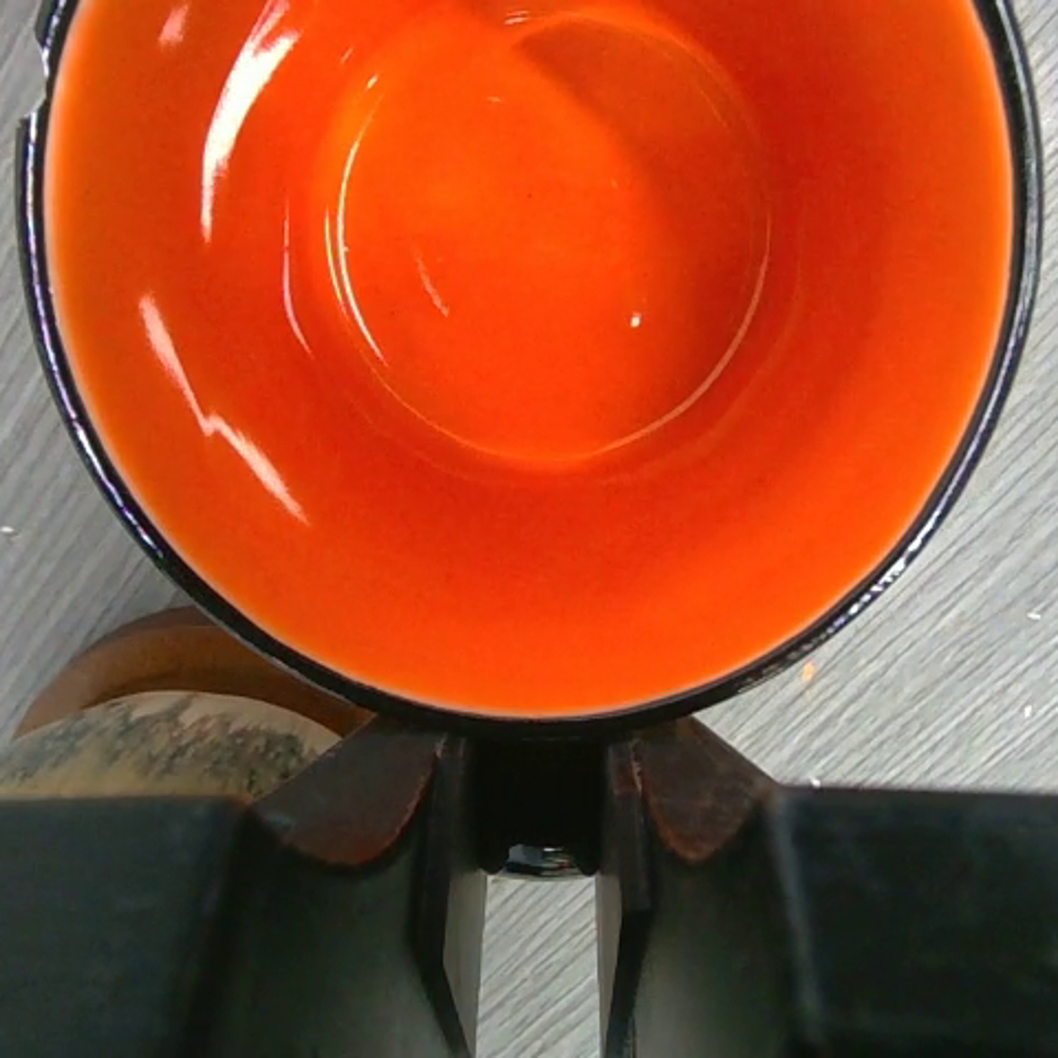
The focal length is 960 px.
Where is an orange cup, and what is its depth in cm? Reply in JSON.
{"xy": [530, 287], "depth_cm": 13.8}
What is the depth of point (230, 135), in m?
0.109
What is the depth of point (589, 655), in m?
0.103
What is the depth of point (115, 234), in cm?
9.4
